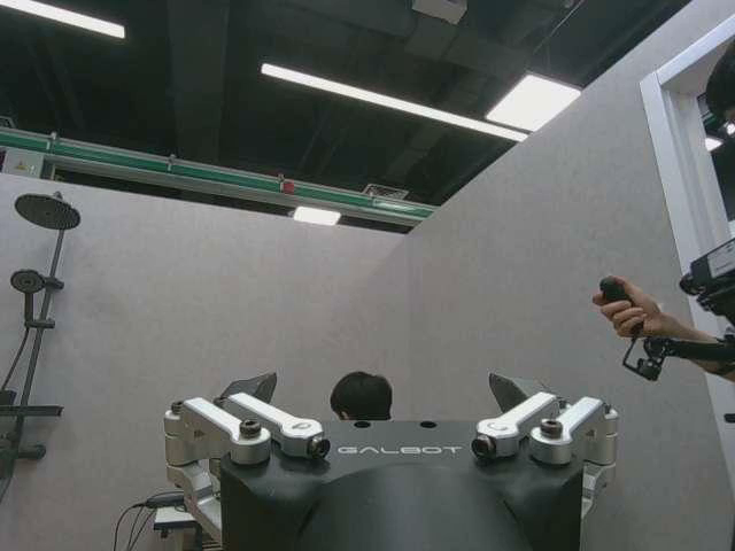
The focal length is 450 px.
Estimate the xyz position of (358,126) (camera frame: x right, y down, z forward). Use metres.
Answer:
(-0.040, -1.640, 4.876)

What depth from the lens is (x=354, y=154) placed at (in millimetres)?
5369

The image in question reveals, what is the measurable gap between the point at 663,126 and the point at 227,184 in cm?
363.4

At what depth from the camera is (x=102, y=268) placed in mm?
2125

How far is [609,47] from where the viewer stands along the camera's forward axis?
3.767 metres

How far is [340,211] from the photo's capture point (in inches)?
181.91

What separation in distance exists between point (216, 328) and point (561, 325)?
1.574 meters

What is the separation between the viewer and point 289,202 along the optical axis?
4.452 meters

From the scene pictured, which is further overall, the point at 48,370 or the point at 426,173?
the point at 426,173

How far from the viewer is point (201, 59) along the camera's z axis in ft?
11.055

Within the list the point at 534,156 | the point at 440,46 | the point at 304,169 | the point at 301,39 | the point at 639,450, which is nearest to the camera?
the point at 639,450

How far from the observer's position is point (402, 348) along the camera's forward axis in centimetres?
257.4

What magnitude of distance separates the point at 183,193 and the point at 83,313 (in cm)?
282.0

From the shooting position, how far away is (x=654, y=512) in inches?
45.96

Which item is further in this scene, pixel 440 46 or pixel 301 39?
pixel 301 39

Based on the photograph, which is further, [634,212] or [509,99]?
[509,99]

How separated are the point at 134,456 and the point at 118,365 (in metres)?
0.407

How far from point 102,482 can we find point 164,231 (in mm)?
1180

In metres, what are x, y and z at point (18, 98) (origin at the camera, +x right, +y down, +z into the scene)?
(-3.318, -1.734, 4.298)

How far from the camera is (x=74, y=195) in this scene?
2.156 m

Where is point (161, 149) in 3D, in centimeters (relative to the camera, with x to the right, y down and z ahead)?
(-231.1, -147.0, 513.1)

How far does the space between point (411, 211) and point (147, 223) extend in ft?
10.179

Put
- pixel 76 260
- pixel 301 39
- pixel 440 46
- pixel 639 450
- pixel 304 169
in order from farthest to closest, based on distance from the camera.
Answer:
1. pixel 304 169
2. pixel 301 39
3. pixel 440 46
4. pixel 76 260
5. pixel 639 450
